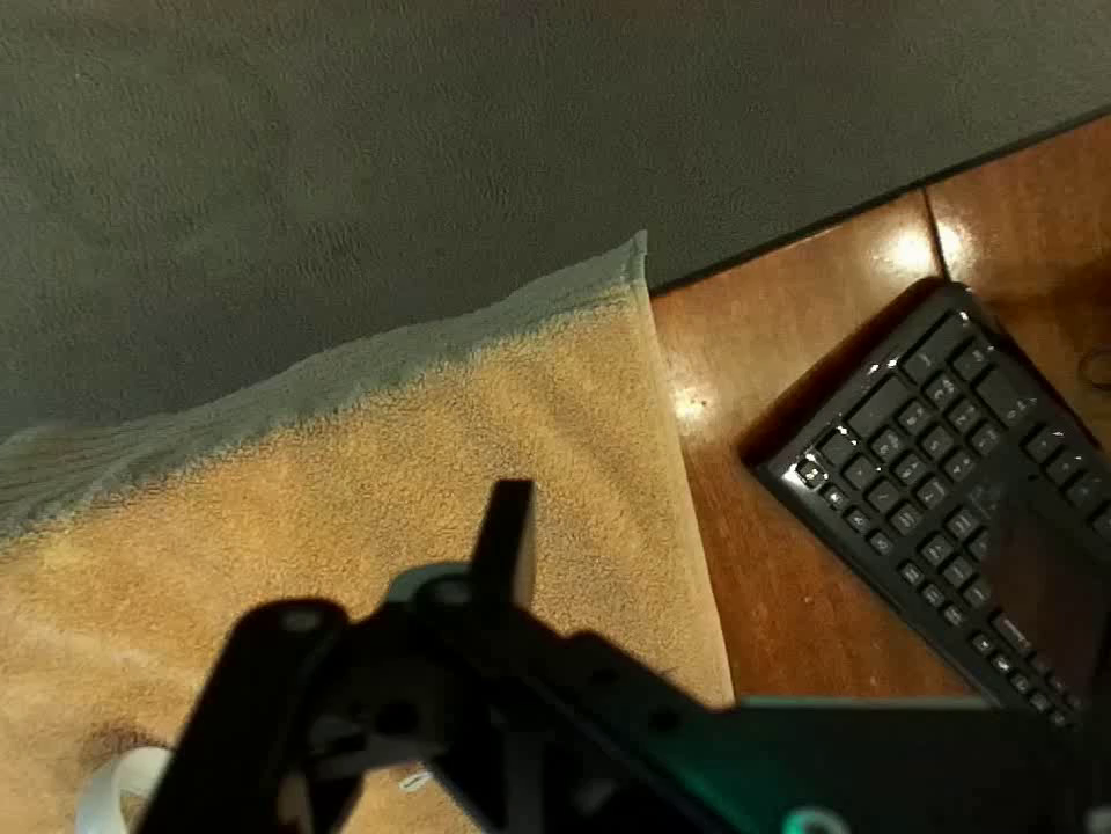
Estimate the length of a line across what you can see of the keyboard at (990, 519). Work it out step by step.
Real size ≈ 13.6 cm
Endpoints: (897, 612), (1084, 426)
Apparent size = √((1084 - 897)² + (612 - 426)²) = 264 px
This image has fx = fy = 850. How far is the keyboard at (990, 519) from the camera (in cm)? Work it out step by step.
Depth = focal length · real size / apparent size = 850 · 13.6 / 264 = 43.8 cm
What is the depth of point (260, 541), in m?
0.413
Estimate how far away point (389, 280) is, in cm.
112.7
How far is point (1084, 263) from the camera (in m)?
0.426
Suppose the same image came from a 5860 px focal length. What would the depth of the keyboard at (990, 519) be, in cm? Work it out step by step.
Depth = focal length · real size / apparent size = 5860 · 13.6 / 264 = 301.9 cm
